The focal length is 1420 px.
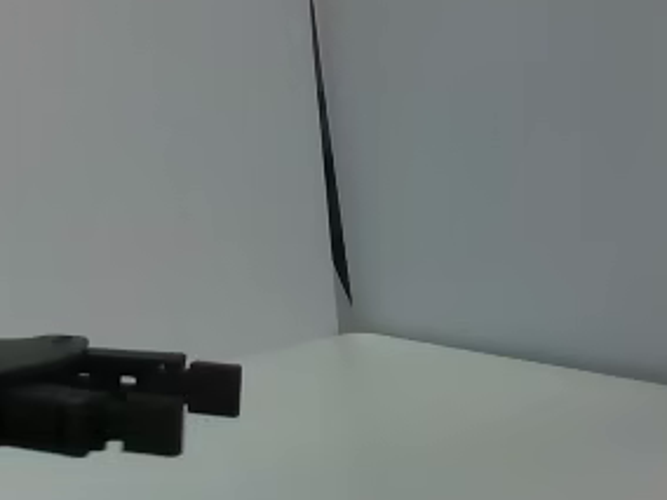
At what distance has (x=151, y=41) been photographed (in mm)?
938

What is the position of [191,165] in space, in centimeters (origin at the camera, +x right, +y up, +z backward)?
(-9.6, 5.7, -96.4)

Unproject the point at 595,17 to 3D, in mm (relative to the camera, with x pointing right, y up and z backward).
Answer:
(140, 124, -795)

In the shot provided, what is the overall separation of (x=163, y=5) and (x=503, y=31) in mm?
229

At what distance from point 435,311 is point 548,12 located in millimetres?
229

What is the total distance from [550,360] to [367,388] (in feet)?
0.37

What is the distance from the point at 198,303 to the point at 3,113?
0.19 m

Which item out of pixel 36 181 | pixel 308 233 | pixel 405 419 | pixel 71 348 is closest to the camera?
pixel 71 348

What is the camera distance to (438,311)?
963 millimetres

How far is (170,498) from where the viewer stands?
2.232ft

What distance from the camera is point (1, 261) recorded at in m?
0.90

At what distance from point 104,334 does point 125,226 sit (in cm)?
7.4

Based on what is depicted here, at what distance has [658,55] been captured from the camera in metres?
0.77

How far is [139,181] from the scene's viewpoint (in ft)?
3.10

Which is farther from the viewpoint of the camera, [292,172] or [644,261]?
[292,172]

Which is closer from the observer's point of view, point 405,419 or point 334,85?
point 405,419

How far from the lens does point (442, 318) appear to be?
96.0 centimetres

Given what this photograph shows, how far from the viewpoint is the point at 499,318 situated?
91.4cm

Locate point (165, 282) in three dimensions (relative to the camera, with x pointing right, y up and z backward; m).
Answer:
(-0.114, -0.022, -0.962)

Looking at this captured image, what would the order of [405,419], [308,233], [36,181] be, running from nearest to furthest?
1. [405,419]
2. [36,181]
3. [308,233]

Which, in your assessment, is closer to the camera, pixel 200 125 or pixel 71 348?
pixel 71 348

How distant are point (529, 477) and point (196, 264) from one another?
37.5cm

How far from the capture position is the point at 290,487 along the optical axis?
68.4 cm
